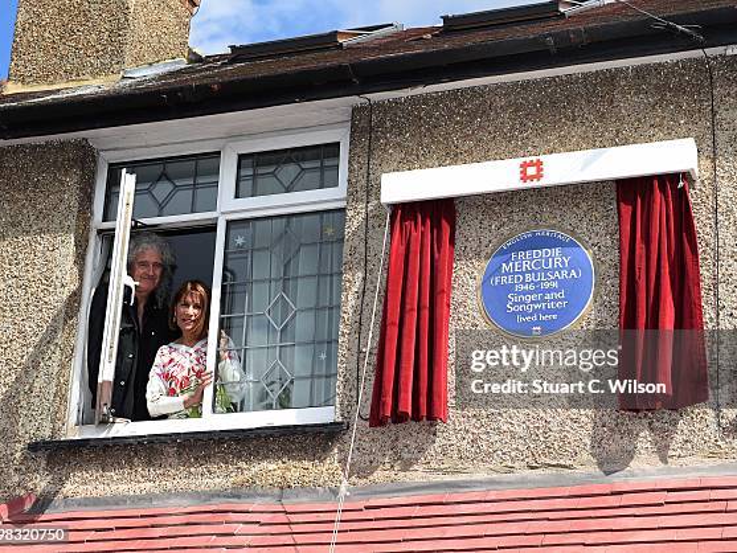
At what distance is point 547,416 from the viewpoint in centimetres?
916

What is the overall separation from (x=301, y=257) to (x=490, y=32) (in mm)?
2149

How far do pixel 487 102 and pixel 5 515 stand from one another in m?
4.11

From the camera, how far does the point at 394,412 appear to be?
9390 mm

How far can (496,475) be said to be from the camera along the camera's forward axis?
912 centimetres

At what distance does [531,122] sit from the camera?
9905mm

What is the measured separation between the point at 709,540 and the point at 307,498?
8.56 feet

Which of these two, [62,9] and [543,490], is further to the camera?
[62,9]

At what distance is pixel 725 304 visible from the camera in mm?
8982

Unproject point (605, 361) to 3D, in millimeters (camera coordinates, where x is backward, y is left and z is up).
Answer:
(-9144, -1394, -502)

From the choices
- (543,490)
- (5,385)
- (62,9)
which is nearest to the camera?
(543,490)

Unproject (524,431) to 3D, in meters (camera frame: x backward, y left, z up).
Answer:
(-9.18, -0.92, -0.92)

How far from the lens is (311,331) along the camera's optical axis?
10.2 metres

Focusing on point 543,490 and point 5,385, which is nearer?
point 543,490

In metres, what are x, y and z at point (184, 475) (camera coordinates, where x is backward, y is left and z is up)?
(-9.95, 1.18, -1.27)

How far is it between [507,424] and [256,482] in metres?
1.65

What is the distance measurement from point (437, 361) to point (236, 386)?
156cm

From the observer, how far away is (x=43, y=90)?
1258 cm

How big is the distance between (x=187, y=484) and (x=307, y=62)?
3.12 m

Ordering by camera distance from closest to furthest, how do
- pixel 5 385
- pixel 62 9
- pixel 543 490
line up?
pixel 543 490 < pixel 5 385 < pixel 62 9

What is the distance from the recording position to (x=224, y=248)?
10.6m

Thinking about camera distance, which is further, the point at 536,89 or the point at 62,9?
the point at 62,9

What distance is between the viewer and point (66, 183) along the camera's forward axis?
1113 cm
